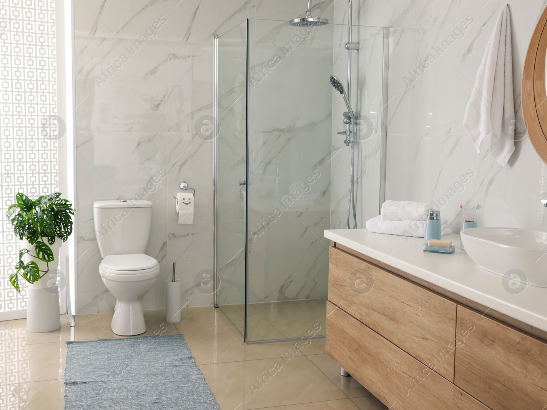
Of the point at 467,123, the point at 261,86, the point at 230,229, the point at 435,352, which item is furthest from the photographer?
the point at 230,229

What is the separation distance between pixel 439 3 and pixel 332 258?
1394 millimetres

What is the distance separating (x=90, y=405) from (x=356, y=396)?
121 cm

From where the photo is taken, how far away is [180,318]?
342 cm

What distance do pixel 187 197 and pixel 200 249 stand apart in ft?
1.39

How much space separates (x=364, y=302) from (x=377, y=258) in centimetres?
23

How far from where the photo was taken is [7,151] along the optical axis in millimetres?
3264

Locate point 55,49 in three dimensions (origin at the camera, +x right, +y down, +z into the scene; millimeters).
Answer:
(-1460, -1043, 3336)

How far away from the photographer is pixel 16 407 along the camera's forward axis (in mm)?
2188

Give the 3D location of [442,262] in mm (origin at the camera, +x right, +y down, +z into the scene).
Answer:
(621, 210, 1791)

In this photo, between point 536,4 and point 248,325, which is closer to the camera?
point 536,4

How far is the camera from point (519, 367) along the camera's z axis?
1293 mm

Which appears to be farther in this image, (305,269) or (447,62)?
(305,269)

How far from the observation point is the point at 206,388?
239 centimetres

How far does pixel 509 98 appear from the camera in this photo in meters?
2.01

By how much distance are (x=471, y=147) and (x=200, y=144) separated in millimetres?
1947

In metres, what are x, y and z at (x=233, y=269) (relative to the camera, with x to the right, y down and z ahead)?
(-0.26, 0.43, 3.28)

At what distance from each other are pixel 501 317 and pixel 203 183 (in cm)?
254

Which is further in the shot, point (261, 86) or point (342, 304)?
point (261, 86)

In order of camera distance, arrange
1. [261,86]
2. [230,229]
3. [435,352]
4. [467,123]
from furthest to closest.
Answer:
[230,229] → [261,86] → [467,123] → [435,352]

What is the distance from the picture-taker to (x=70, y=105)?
334cm

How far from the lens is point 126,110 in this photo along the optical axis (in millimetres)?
3395

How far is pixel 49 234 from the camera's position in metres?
2.97
